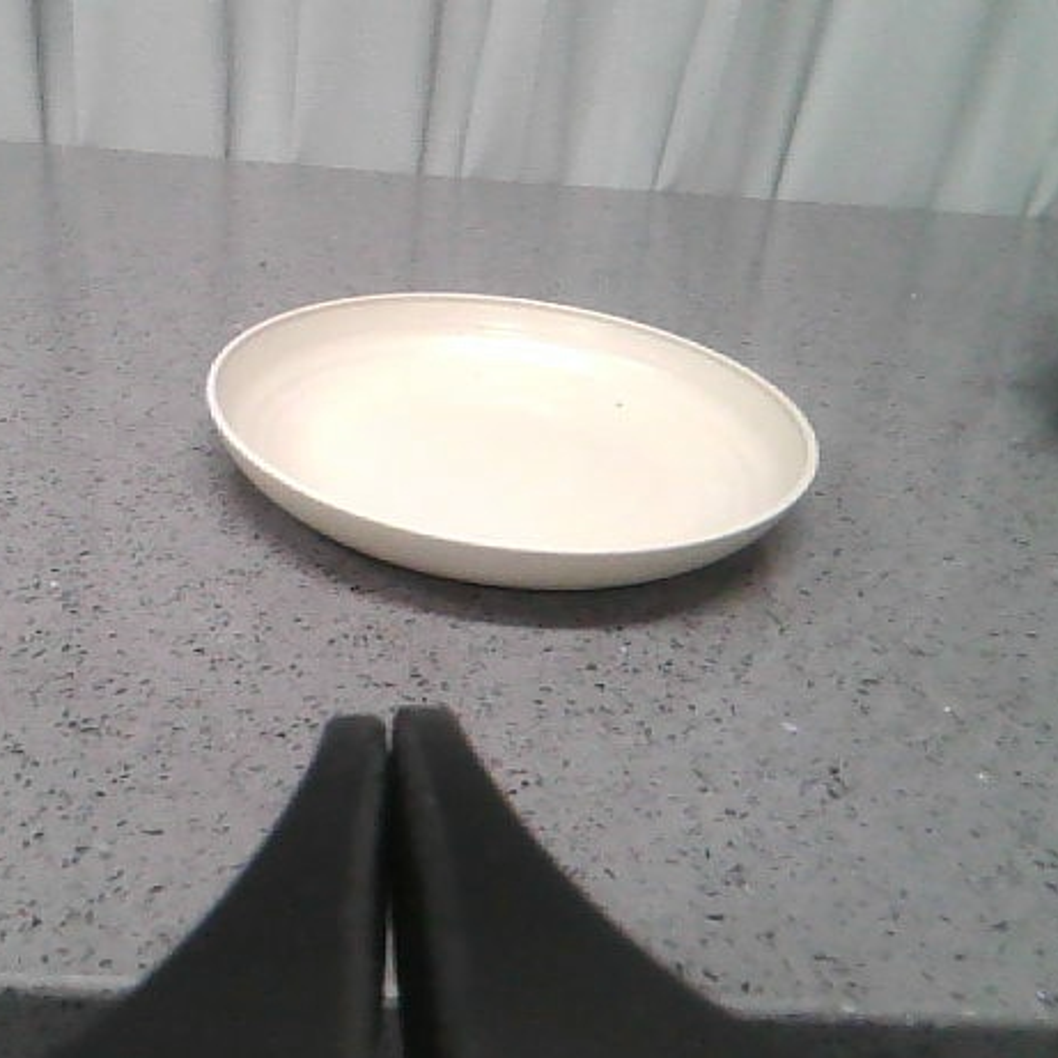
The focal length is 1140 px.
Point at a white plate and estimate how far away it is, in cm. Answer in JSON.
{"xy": [473, 437], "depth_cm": 39.7}
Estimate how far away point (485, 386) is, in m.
0.434
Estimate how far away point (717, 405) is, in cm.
40.6
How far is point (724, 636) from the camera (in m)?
0.311
